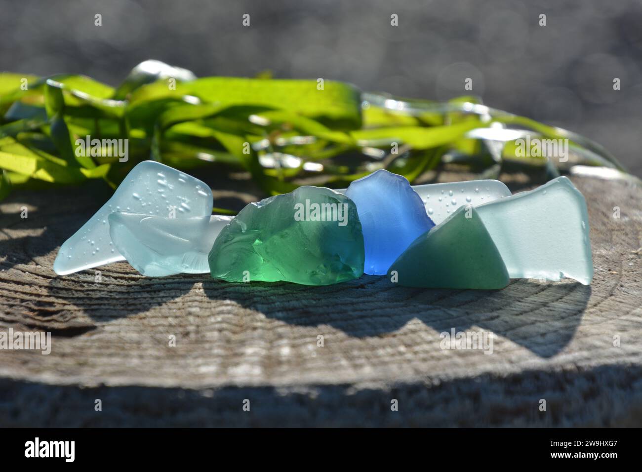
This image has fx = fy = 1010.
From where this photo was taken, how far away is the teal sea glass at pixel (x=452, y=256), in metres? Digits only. 0.180
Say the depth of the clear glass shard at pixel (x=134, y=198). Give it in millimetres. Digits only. 198
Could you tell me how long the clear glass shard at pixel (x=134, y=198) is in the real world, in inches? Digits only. 1.3
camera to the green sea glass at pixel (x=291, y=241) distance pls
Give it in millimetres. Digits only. 181
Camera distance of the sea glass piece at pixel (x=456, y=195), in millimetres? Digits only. 204
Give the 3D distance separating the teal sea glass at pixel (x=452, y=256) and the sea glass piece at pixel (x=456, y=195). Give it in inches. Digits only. 1.1
